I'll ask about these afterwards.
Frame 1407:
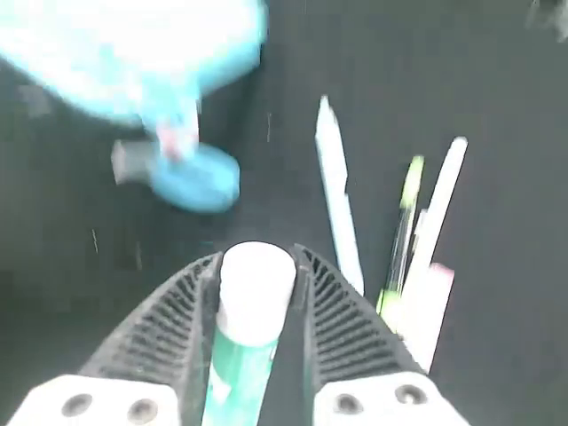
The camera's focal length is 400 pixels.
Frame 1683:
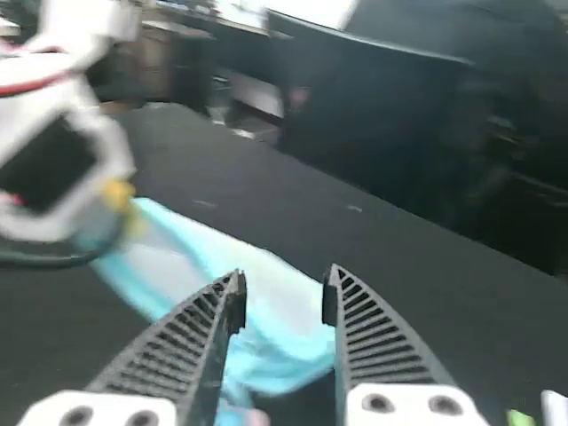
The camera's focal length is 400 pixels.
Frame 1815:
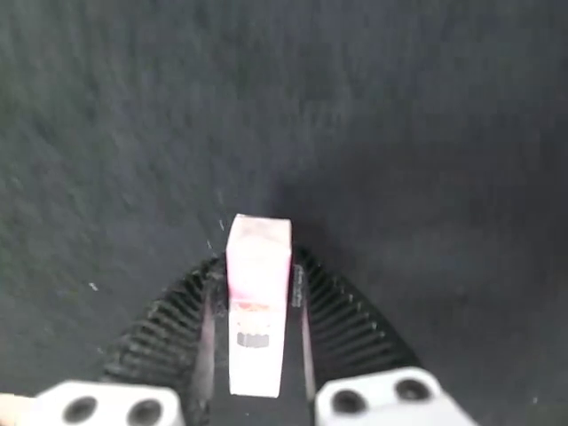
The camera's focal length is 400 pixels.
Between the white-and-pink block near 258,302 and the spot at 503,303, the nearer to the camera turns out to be the white-and-pink block near 258,302.
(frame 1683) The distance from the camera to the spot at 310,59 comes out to 765mm.
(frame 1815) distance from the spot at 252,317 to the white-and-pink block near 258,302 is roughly 6mm
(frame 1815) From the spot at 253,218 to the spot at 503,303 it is 94mm.
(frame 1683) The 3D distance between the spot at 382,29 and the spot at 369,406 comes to 847mm.
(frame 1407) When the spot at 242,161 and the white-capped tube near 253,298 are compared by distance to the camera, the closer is the white-capped tube near 253,298.
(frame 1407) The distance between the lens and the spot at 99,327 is 246mm.
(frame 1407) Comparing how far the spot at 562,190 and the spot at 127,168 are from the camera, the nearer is the spot at 127,168.
